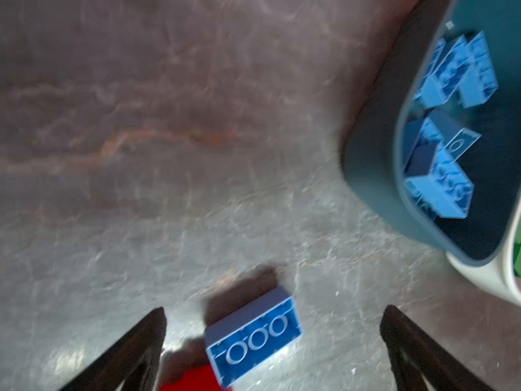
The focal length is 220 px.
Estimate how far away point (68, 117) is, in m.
0.126
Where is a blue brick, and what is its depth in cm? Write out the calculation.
Pixel: (261, 327)
Edge pixels: (210, 361), (296, 311)
Apparent size = √((296 − 210)² + (361 − 311)²) = 99 px
Physical size ≈ 6.5 cm
Depth = focal length × physical size ÷ apparent size = 220 × 6.5 ÷ 99 = 14.4 cm
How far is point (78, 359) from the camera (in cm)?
13.2
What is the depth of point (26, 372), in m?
0.123
